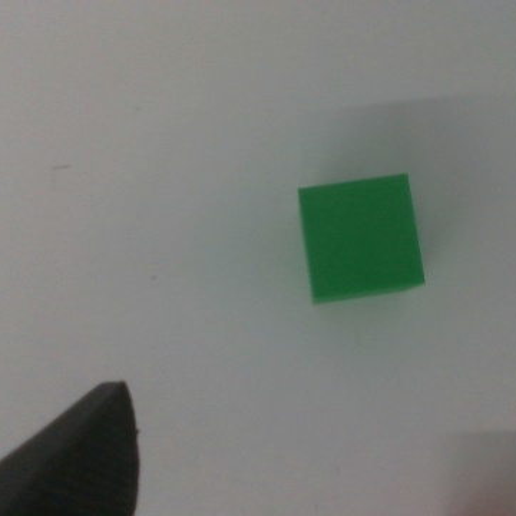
Should the TCP slide left or right to align with the green cube near 356,212? Answer in a sentence.

For alignment with the green cube near 356,212, the direction of travel is right.

How much reach is still needed along the approach axis to get level with the green cube near 356,212 in millimetres? Answer in a sentence.

The forward distance from the fingertips along the gripper's axis to the green cube near 356,212 is 164 mm.

